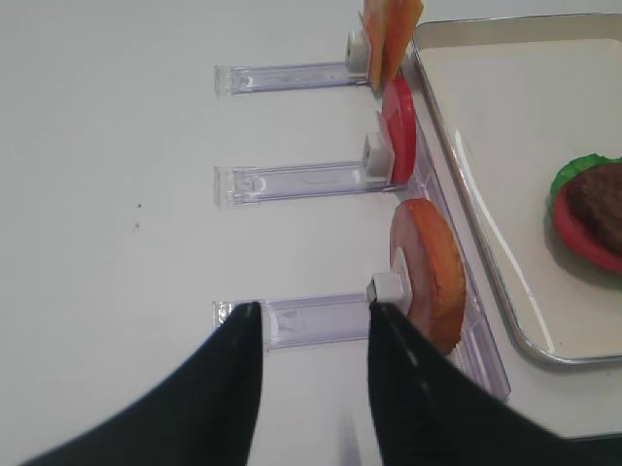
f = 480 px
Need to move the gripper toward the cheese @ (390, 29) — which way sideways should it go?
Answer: right
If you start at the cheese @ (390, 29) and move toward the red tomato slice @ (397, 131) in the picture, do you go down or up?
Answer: down
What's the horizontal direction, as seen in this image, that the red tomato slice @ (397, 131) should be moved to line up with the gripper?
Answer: left
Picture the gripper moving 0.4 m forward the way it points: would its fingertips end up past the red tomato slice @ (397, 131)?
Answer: yep
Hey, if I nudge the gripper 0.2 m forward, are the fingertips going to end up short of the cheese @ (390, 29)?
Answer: yep
